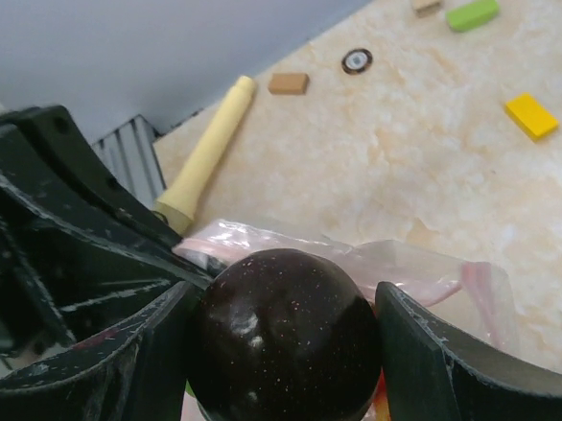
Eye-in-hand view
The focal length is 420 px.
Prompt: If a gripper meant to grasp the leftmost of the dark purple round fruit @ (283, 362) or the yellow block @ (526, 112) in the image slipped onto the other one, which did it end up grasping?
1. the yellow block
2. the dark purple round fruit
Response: 1

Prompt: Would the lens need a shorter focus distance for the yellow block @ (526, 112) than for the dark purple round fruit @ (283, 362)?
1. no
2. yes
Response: 1

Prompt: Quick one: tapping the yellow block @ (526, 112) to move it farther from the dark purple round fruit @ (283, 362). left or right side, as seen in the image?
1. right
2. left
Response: 2

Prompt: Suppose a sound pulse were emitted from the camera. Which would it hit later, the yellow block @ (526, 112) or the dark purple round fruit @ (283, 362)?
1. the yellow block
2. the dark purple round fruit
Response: 1

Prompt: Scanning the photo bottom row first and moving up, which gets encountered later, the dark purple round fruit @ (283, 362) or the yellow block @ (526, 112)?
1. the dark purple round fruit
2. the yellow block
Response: 2

